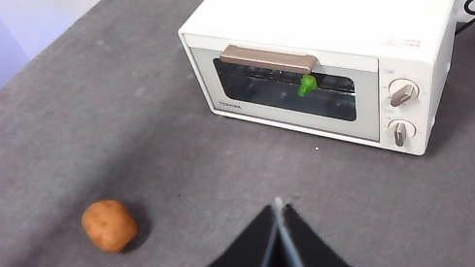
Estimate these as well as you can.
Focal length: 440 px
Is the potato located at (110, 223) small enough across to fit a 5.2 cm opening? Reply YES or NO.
NO.
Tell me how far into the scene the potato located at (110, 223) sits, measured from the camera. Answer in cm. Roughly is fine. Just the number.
61
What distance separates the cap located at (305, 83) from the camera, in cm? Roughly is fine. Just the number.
63
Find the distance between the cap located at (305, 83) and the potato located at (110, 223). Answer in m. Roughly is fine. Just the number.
0.34
